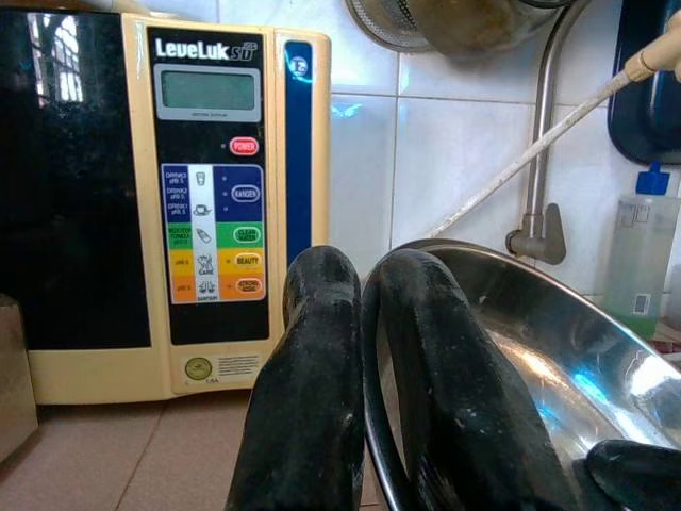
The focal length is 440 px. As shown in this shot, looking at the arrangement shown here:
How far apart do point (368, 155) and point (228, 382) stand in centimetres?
29.0

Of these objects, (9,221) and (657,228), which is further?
(657,228)

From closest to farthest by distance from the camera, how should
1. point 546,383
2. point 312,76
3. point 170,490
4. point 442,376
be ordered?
point 442,376, point 546,383, point 170,490, point 312,76

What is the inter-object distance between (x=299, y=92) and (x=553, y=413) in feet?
0.818

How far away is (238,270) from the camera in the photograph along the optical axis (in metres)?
0.313

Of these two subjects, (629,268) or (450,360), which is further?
(629,268)

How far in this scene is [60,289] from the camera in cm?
29.1

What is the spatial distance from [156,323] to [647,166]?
1.992ft

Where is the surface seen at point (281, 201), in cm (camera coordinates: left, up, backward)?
(4.7, 3.7, -31.1)

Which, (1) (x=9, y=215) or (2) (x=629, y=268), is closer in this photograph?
(1) (x=9, y=215)

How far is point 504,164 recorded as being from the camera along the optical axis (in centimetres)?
52.2

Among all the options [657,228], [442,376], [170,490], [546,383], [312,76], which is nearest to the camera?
[442,376]

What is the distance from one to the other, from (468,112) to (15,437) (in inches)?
20.13

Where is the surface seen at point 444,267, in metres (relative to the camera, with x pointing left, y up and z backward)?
(-0.022, -0.003, -0.095)

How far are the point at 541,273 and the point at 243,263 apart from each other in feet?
0.664

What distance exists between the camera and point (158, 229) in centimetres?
29.5

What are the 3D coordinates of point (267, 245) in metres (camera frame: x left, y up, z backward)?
(0.057, 0.005, -0.315)

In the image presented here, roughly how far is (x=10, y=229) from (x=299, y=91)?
0.703 ft

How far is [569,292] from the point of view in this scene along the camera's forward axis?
195 mm

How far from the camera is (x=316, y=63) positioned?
30.1 cm

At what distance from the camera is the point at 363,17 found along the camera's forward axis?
457 mm

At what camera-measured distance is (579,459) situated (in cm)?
16.5

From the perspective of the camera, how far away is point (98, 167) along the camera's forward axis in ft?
0.923
